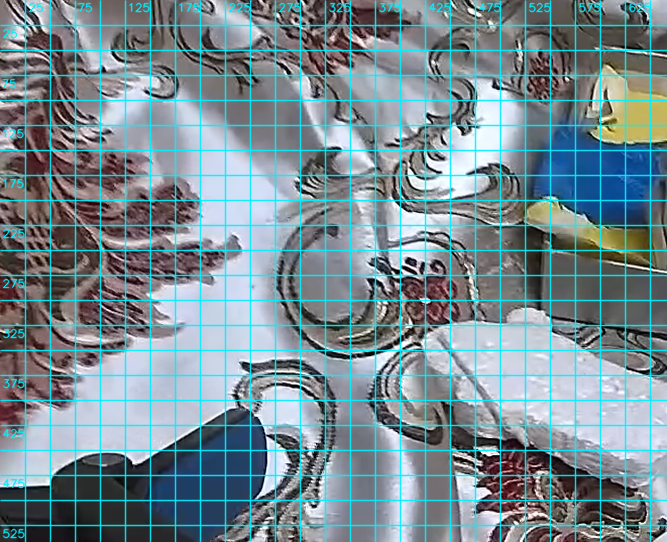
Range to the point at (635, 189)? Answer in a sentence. Relative to the camera, the point at (635, 189) sits at a depth of 36.3 cm.
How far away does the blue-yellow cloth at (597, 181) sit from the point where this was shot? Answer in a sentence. The photo places the blue-yellow cloth at (597, 181) at a depth of 35.6 cm.
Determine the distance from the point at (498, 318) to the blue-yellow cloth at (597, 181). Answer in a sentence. As the crow flies, the point at (498, 318) to the blue-yellow cloth at (597, 181) is 10.3 cm.
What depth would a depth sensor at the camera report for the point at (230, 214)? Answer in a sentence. Along the camera's viewing axis, the point at (230, 214) is 30.1 cm out.
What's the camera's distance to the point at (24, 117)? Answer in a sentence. The depth of the point at (24, 117) is 26.7 cm.
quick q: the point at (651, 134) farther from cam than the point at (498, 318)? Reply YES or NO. YES
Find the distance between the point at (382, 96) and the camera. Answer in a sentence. From where the picture was taken, the point at (382, 96) is about 43.4 cm away.
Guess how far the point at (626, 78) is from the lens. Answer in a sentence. From the look of it, the point at (626, 78) is 48.3 cm from the camera.
